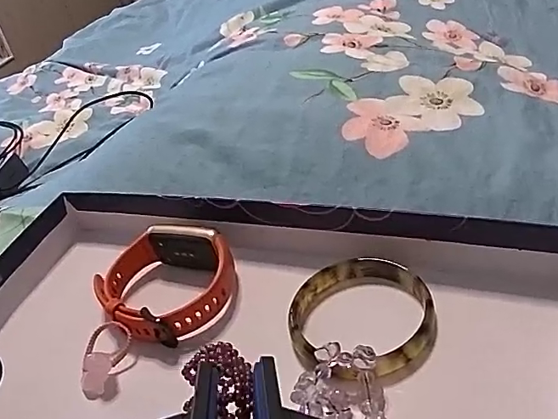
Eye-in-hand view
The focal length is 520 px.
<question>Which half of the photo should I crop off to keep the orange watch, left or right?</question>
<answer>right</answer>
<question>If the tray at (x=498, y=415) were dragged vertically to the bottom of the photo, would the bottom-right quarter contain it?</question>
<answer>yes</answer>
